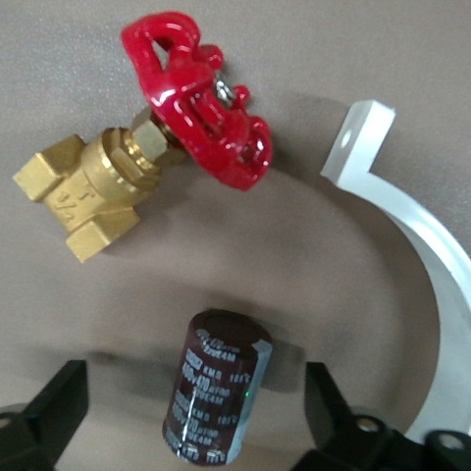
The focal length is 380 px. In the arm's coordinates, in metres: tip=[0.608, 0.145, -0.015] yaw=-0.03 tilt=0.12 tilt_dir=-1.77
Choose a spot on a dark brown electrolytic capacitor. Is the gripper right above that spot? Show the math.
Dark brown electrolytic capacitor: at (217, 396)
Spot straight below the gripper: (196, 383)
Gap right in the image ≈ 0.010 m
Gap up in the image ≈ 0.019 m, after correcting for the viewing angle (in raw pixels, the point is below the landing spot)
Image right, in the arm's axes = (cos(yaw), sin(yaw)) = (cos(-0.03), sin(-0.03)) = (1.000, -0.030)
Image up, in the arm's axes = (-sin(yaw), cos(yaw)) = (0.030, 1.000)
Move = gap right × image right + gap up × image up = 0.010 × (1.000, -0.030) + 0.019 × (0.030, 1.000) = (0.011, 0.019) m
New position = tip + move = (0.608, 0.145) + (0.011, 0.019) = (0.619, 0.164) m
Length of the move = √(0.011² + 0.019²) = 0.022 m
Lined up (within 0.02 m)? 0.022 ≥ 0.02, so no
